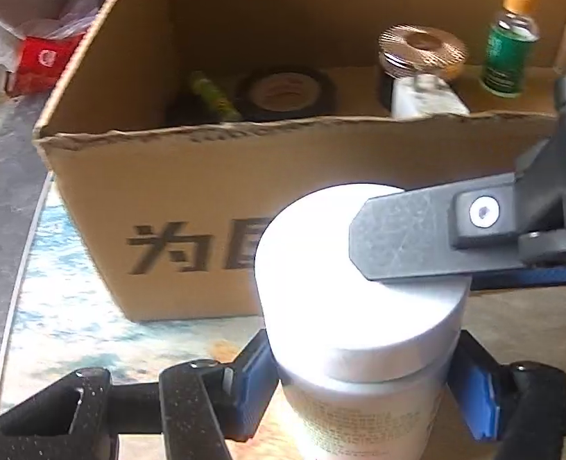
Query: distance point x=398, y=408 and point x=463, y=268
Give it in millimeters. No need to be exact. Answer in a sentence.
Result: Between point x=398, y=408 and point x=463, y=268, the distance is 46 mm.
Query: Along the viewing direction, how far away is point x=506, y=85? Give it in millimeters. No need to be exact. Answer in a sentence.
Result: The distance from the camera to point x=506, y=85 is 345 mm.
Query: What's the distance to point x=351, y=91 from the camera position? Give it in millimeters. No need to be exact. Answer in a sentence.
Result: The camera is separated from point x=351, y=91 by 364 mm.
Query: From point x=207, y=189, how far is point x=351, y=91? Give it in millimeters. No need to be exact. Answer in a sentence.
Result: The real-world distance between point x=207, y=189 and point x=351, y=91 is approximately 219 mm.
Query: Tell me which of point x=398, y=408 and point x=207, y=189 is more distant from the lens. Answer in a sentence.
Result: Comparing how far point x=398, y=408 and point x=207, y=189 are from the camera, the farther is point x=207, y=189.
